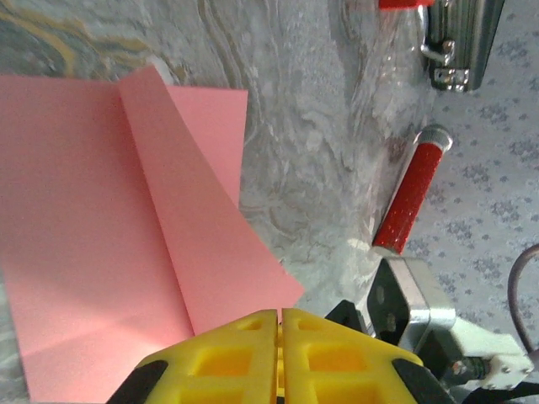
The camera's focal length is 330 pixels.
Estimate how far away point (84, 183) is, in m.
0.102
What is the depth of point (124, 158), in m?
0.111
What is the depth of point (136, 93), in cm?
9.9
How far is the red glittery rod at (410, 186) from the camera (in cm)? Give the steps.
Real span ≈ 3.7 cm
Endpoints: (401, 182), (425, 194)
Span in pixels = √((425 - 401)² + (194 - 182)²) = 27 px
Depth = focal length · real span / span in pixels = 330 · 3.7 / 27 = 45.2 cm
